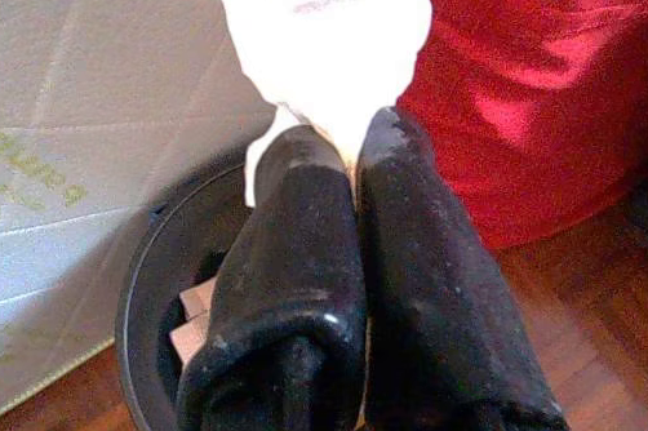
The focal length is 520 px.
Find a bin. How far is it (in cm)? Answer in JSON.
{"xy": [160, 307], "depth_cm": 45.3}
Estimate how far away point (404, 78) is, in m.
0.097
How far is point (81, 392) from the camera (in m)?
0.651
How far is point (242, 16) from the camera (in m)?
0.100
